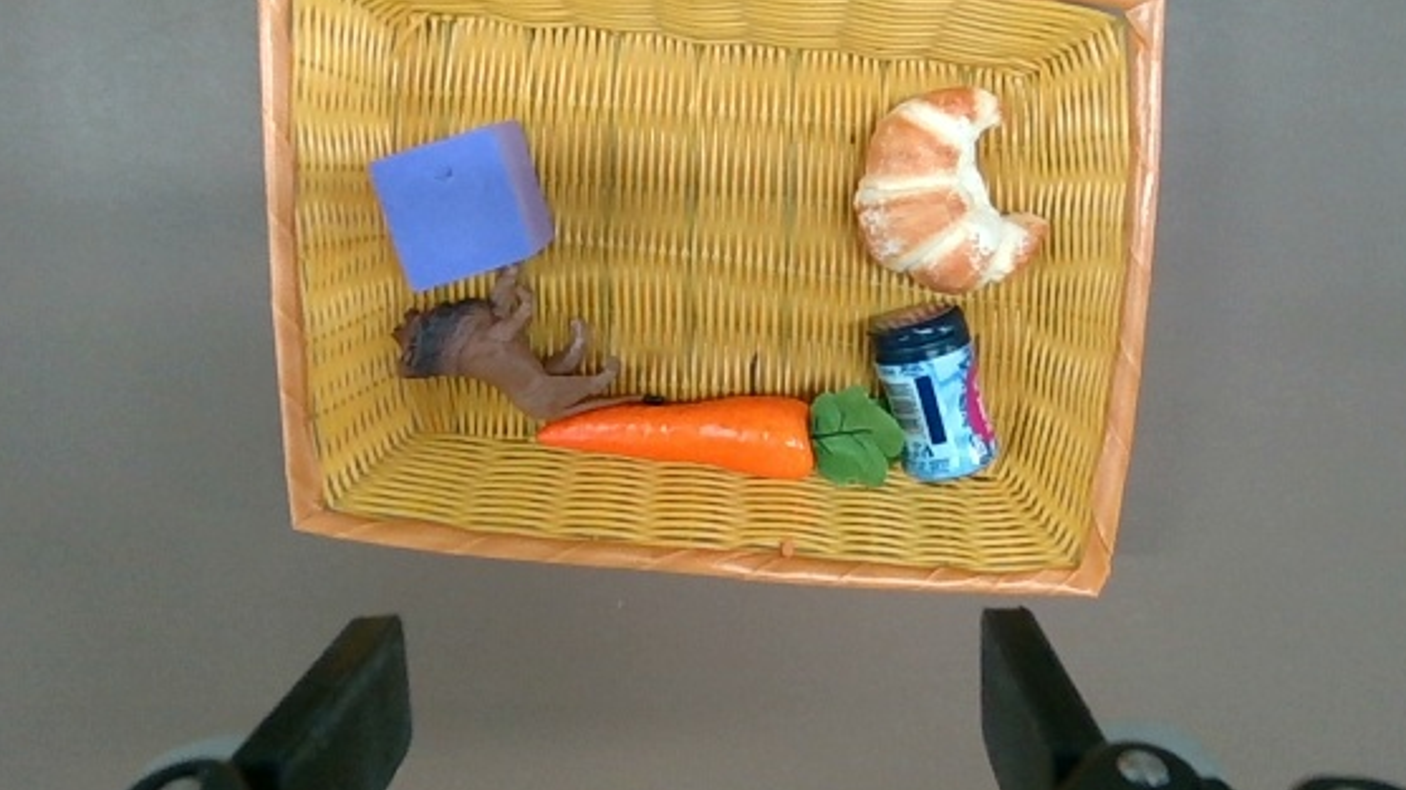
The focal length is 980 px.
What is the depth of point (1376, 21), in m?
0.48
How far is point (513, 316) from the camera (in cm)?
48.1
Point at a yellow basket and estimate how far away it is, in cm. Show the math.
Location: (697, 89)
Edges: (272, 233), (1146, 288)
Size in the image = sqrt((1146 - 272)^2 + (288 - 233)^2) = 876 px
Real size: about 39.3 cm
Depth = focal length * real size / size in the image = 980 * 39.3 / 876 = 44.0 cm
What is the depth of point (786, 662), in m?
0.54
